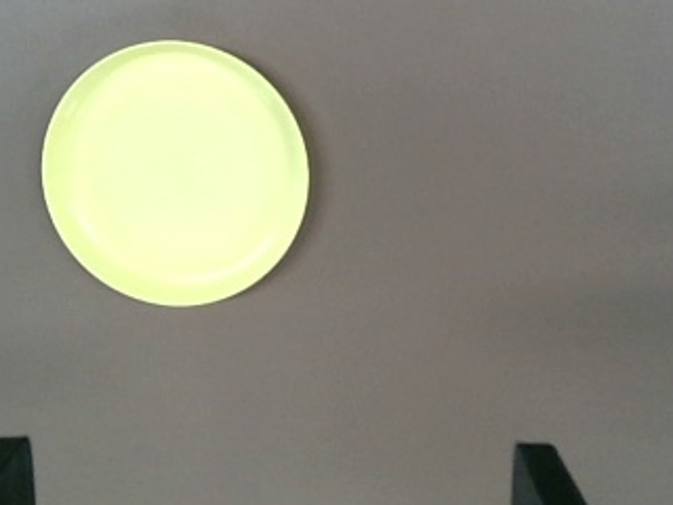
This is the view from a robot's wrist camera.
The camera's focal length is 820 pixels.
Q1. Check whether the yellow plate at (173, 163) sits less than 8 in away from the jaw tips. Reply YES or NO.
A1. NO

